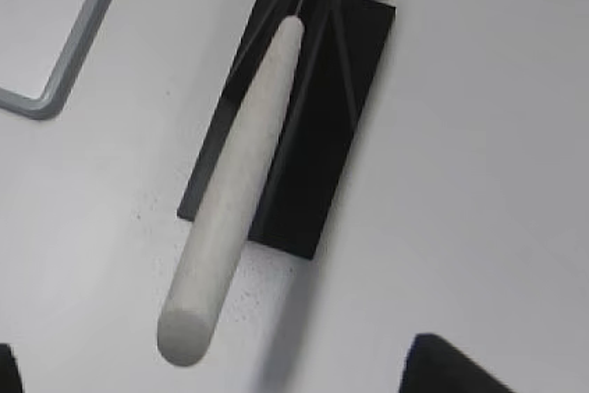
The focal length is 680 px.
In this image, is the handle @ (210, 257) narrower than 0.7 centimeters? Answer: no
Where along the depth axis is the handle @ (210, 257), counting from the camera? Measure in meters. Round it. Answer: The handle @ (210, 257) sits about 0.22 meters away.
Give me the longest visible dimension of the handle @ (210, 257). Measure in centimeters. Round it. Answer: Somewhere around 13 centimeters.
